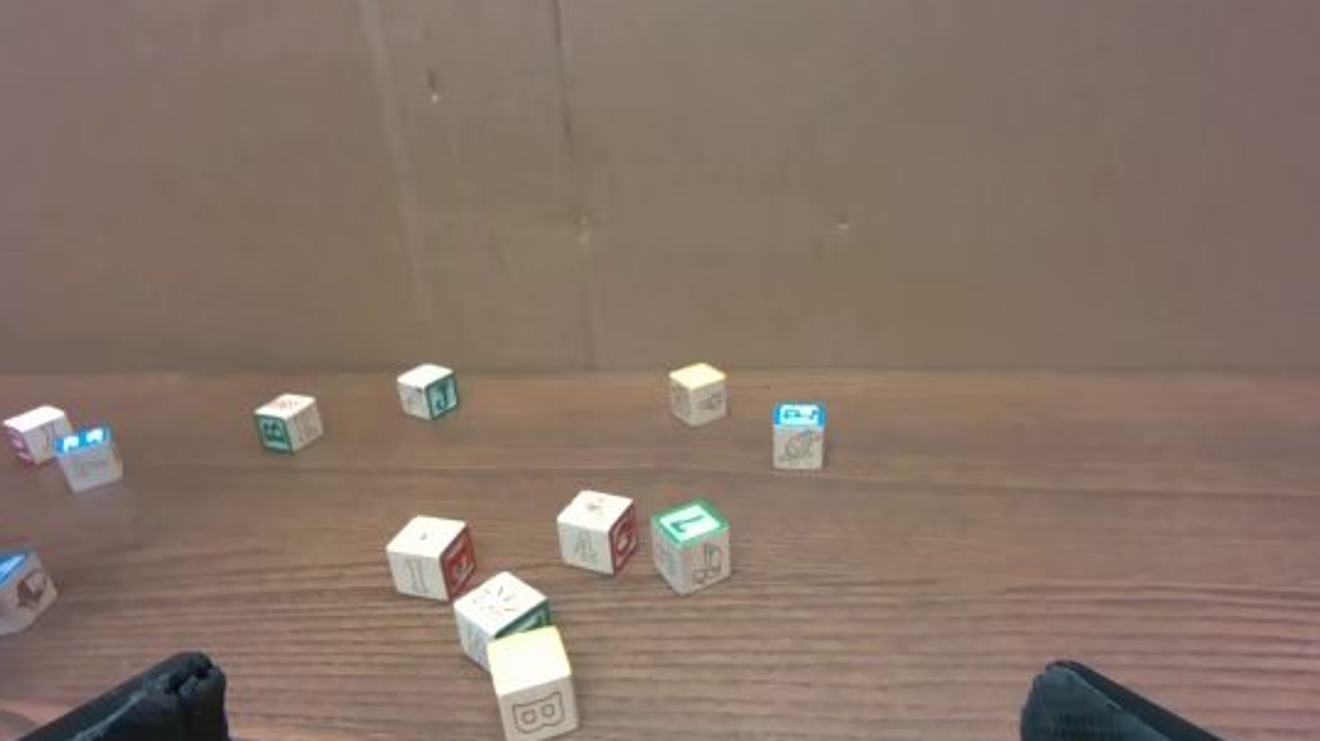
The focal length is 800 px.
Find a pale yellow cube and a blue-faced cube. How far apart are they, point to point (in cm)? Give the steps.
Pale yellow cube: at (531, 666), depth ≈ 31.3 cm
Blue-faced cube: at (1, 592), depth ≈ 39.2 cm
Gap in the image plane ≈ 27.6 cm
Depth gap = 39.2 - 31.3 = 7.9 cm
Total distance = √(gap in the image plane² + depth gap²) = √(27.6² + 7.9²) = 28.7 cm
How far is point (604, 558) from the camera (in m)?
0.406
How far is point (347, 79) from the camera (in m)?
0.588
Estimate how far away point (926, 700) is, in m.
0.321
